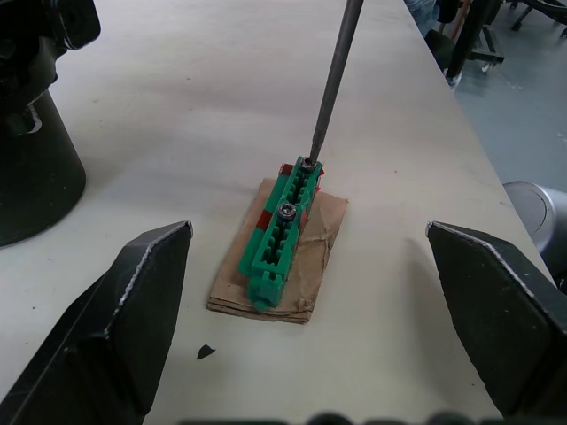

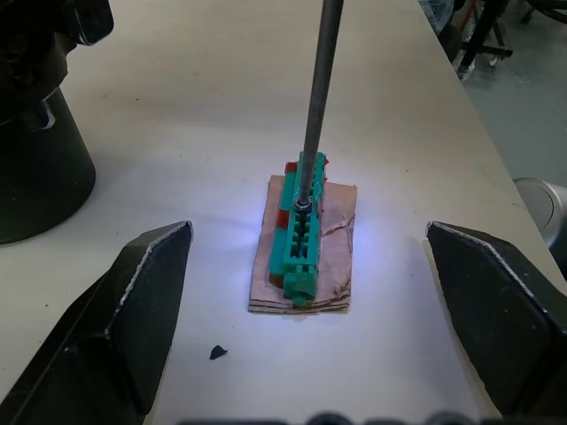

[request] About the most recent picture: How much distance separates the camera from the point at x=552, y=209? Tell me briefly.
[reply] Somewhere near 26.3 cm.
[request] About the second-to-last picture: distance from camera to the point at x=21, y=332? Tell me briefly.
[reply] Roughly 8.5 cm from the viewpoint.
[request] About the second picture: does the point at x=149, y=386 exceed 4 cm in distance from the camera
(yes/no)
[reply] Yes.
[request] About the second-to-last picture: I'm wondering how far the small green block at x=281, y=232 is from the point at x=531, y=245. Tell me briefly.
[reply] About 8.3 cm.
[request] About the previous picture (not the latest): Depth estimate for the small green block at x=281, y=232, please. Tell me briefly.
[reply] About 9.8 cm.
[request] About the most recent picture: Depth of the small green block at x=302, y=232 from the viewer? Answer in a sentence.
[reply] That's 9.3 cm.
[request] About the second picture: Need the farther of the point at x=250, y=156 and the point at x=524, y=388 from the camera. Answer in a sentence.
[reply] The point at x=250, y=156 is further.
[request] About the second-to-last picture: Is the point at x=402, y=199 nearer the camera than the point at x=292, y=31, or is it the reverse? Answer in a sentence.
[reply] The point at x=402, y=199 is nearer the lens.
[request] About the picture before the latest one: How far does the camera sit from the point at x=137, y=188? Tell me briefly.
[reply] Around 12.1 cm.
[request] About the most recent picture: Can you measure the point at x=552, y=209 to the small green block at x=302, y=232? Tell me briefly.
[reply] 26.3 cm
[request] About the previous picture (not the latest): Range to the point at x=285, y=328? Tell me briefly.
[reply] Looks like 9.1 cm.
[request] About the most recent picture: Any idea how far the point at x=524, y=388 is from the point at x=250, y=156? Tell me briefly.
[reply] About 10.5 cm apart.
